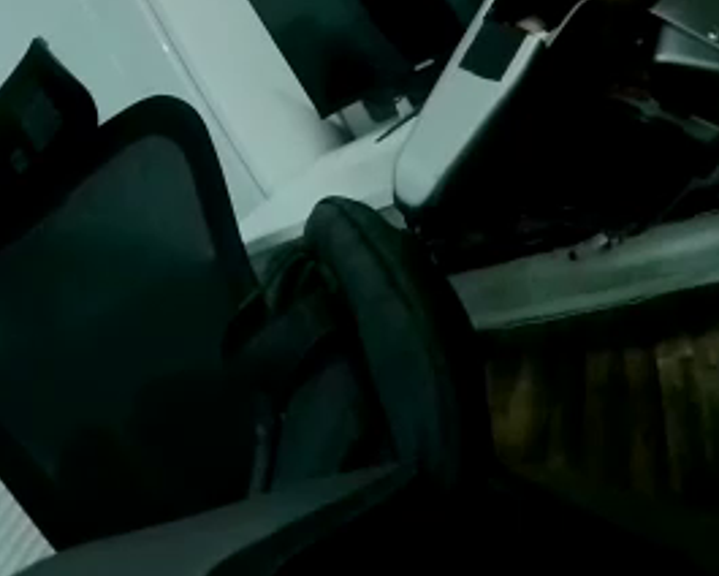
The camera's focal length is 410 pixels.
- the spot at pixel <188, 12> range from camera (inches): 40.2
- point-to-point distance the spot at pixel <674, 254>–the spot at pixel <158, 343> (inches): 55.1
- the spot at pixel <674, 254> or the spot at pixel <476, 61> nearer camera: spot at pixel <476, 61>
- more distant of the spot at pixel <158, 343> / the spot at pixel <695, 406>: spot at pixel <695, 406>
